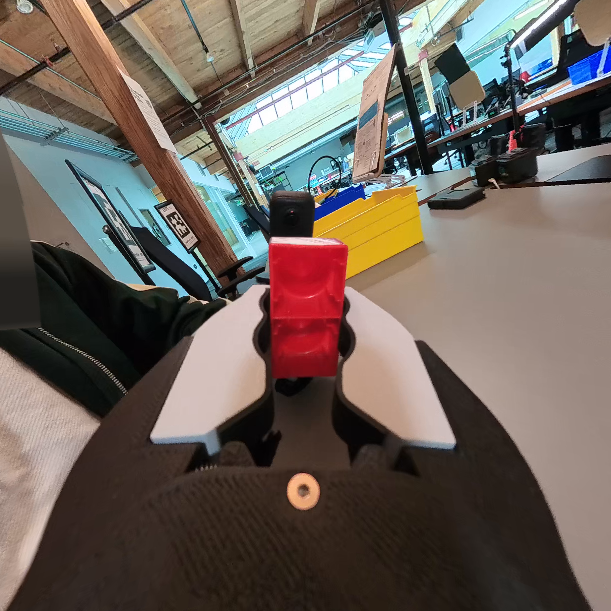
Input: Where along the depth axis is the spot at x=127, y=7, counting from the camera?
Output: 269.1 cm
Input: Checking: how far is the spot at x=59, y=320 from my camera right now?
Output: 29.2 cm
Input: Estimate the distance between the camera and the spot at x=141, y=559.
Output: 4.2 cm
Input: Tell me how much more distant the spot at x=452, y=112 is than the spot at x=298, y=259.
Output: 304.3 cm
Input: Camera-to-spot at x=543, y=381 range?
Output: 18.8 cm
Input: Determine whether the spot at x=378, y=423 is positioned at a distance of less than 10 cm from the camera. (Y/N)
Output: Y
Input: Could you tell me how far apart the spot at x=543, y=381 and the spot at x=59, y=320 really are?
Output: 44.6 cm
